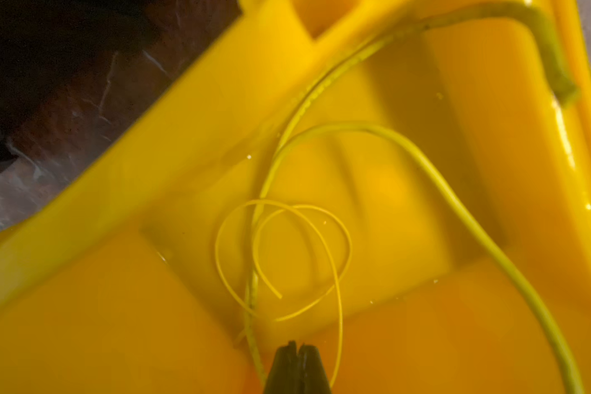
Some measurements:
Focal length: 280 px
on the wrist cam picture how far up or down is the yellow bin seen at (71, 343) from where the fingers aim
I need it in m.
0.012 meters up
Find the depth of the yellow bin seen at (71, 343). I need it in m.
about 0.087 meters
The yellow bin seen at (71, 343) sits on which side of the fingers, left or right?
left
